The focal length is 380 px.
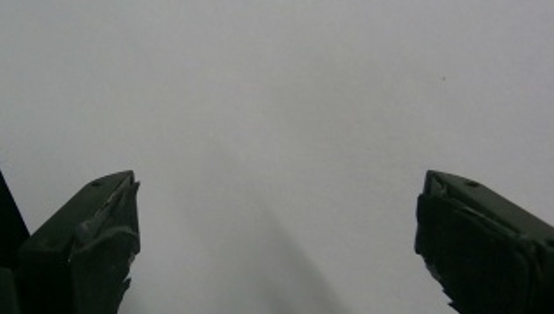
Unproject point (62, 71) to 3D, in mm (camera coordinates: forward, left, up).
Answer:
(190, 112, 45)

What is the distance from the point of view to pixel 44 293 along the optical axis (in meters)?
0.06

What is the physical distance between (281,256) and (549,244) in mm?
104

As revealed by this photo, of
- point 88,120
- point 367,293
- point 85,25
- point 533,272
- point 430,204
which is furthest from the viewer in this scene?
point 85,25

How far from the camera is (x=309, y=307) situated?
151 millimetres

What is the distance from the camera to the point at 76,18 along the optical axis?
8.12 inches

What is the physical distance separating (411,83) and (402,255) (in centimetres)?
9.0

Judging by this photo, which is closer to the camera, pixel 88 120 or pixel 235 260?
pixel 235 260

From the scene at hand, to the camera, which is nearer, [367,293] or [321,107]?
[367,293]

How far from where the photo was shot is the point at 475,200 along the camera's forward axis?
0.08 metres

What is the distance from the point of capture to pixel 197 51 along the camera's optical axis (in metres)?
0.20

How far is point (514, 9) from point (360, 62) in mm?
99

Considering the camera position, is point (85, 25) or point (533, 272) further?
point (85, 25)

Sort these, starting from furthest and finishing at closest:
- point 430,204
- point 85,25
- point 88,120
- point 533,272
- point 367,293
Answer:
point 85,25
point 88,120
point 367,293
point 430,204
point 533,272

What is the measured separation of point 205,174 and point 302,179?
4.4cm

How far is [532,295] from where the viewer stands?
0.07 m

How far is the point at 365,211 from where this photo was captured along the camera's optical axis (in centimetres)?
17.1

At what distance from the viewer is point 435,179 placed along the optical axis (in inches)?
3.70

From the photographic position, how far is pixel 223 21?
212 millimetres

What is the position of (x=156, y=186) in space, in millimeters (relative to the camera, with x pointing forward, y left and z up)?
(167, 54, -13)

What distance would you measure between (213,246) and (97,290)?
9.0 cm

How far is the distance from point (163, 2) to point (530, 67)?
201 millimetres

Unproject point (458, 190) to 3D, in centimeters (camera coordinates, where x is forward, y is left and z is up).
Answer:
(8.7, -4.0, -0.7)
